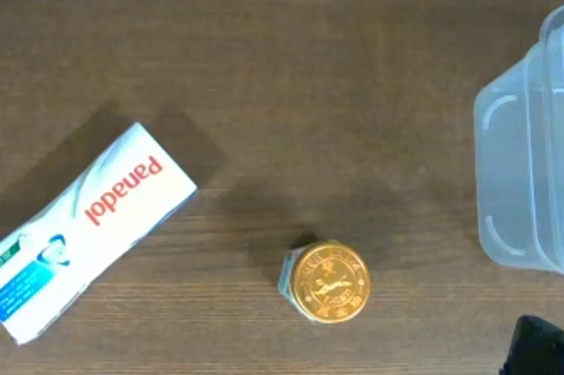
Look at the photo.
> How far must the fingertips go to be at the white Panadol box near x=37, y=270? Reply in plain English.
Straight-line range from the fingertips to the white Panadol box: 0.214 meters.
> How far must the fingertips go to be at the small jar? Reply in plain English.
Straight-line range from the fingertips to the small jar: 0.179 meters.
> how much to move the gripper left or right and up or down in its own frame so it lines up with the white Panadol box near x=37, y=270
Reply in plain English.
To line the gripper up with the white Panadol box near x=37, y=270 in its own frame, it should move 0.109 meters to the left and 0.102 meters down.
